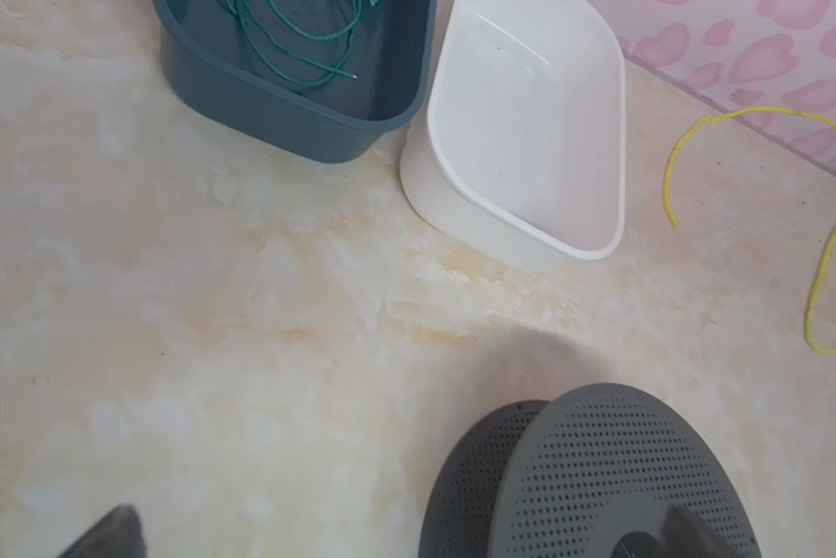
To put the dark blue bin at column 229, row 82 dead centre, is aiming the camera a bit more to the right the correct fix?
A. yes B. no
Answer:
B
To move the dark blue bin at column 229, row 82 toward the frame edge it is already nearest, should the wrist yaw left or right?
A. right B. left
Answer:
A
